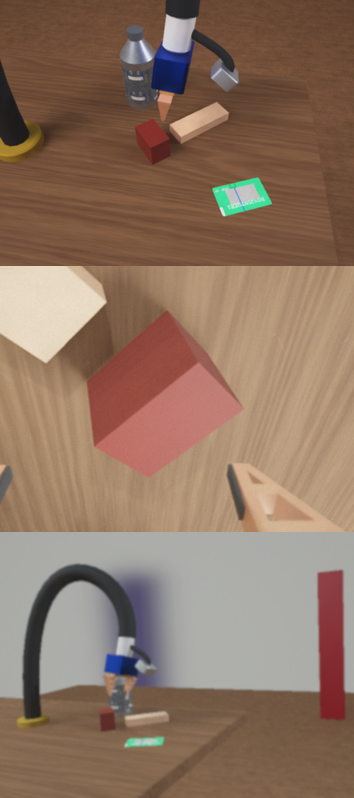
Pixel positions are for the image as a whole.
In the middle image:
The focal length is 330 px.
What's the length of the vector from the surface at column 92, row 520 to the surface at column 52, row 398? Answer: About 13.1 centimeters apart.
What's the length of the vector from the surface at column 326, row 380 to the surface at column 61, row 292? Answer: About 18.5 centimeters apart.
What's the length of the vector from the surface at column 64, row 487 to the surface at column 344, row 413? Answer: About 21.5 centimeters apart.
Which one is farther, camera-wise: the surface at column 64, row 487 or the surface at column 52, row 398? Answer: It's the surface at column 64, row 487.
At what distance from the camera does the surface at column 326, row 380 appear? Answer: The depth is 23.5 centimeters.
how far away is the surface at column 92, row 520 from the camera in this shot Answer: Depth: 26.7 centimeters.
